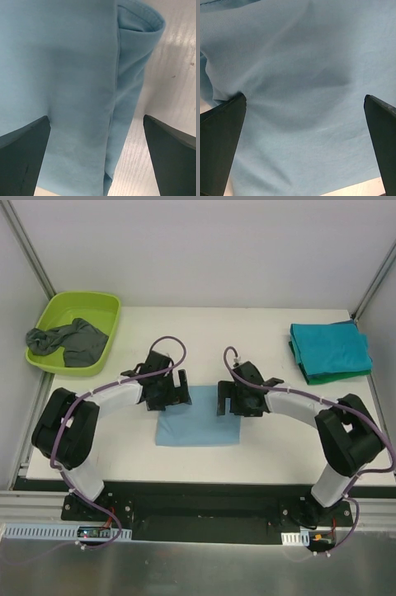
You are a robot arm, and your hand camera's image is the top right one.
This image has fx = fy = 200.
Is the target, the shirt at 330,68, left or right of where the fingers are?
=> right
How far ahead of the fingertips is the shirt at 330,68, measured along the gripper's pointing direction?
=> 1.9 centimeters
